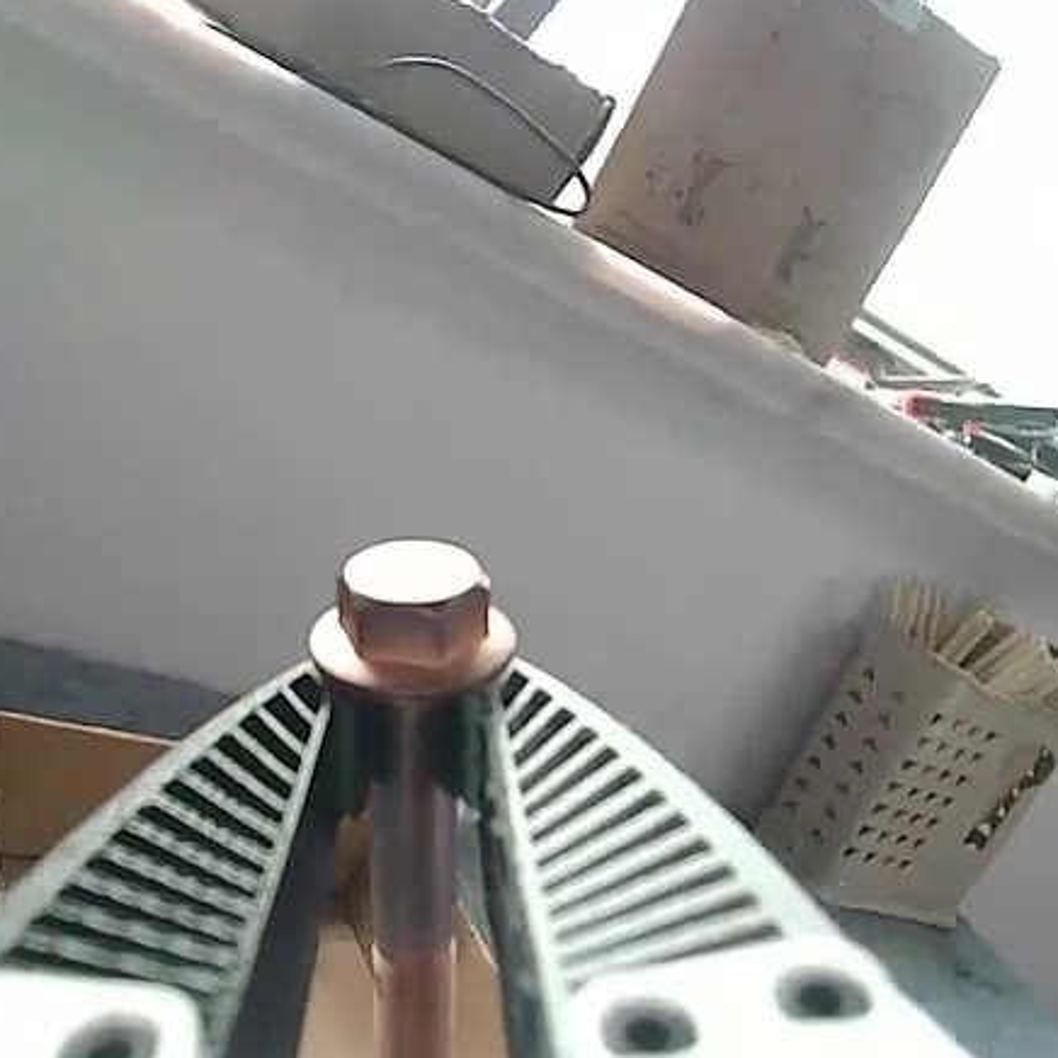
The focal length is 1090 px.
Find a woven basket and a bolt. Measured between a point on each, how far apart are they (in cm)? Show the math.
Woven basket: at (925, 753), depth: about 61.9 cm
Bolt: at (408, 646), depth: about 11.8 cm
Offset across the image: about 30.0 cm
Depth offset = 61.9 - 11.8 = 50.1 cm
Straight-line distance = sqrt(offset across the image^2 + depth offset^2) = sqrt(30.0^2 + 50.1^2) = 58.4 cm
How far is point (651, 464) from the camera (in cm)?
56.3
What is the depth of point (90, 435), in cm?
45.9
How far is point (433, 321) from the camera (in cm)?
48.7
